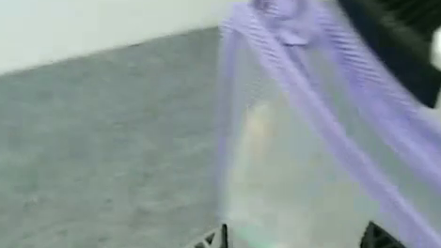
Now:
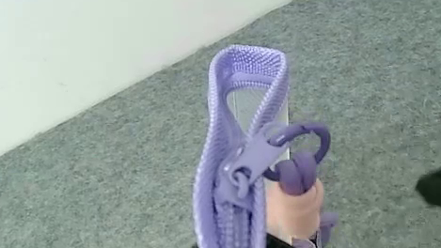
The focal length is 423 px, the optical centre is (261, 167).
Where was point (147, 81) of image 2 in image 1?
[172, 37]
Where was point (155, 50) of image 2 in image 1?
[189, 7]
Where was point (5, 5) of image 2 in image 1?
out of view
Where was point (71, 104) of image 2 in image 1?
[89, 40]
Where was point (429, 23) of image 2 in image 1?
out of view
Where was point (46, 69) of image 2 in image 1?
out of view
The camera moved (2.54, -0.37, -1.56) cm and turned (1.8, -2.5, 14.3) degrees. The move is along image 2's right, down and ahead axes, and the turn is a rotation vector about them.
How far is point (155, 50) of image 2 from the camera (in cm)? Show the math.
In image 1: (189, 7)
Lens distortion: small
With the camera's turn undone = (189, 7) rotated by (-1.8, 2.5, -14.3) degrees = (173, 43)
Disparity in x = 173 − 155 = 18 px
Pixels from centre = 173 − 261 = -88 px
Depth = (focal length × move right − pixels from centre × move ahead) / disparity = (423 × 2.54 − (-88) × (-1.56)) / 18 = (1074.42 − 137.28) / 18 = 937.14 / 18 = 52.1 cm
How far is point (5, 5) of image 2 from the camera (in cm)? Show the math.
In image 1: out of view, so can't triangulate
Depth ≈ 39.7 cm
